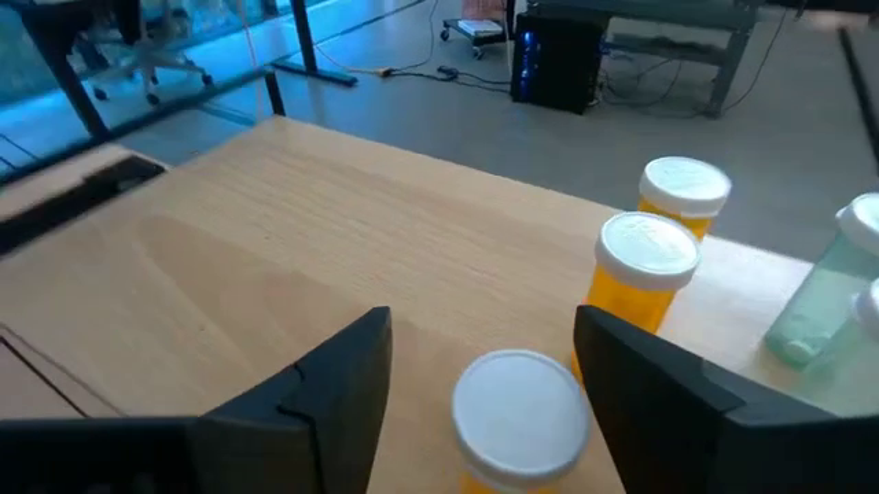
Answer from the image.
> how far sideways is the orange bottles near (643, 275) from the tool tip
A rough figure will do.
right by 41 millimeters
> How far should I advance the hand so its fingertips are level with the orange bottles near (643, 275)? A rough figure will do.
13 millimeters
